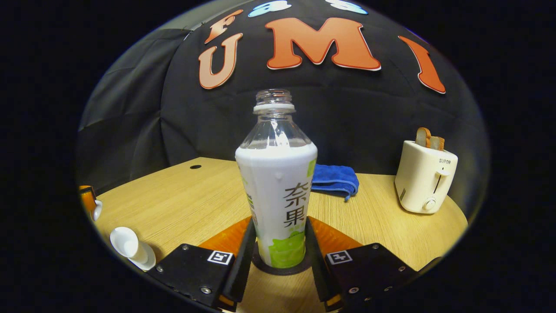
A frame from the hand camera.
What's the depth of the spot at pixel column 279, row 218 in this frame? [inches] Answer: 3.3 inches
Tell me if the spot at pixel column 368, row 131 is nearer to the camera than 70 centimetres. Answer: yep
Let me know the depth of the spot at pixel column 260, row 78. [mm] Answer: 371 millimetres
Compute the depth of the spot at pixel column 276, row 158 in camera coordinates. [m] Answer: 0.070 metres
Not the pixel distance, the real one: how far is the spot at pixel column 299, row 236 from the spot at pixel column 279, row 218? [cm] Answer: 3.8 centimetres
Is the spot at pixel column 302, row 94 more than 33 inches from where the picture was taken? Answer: nope
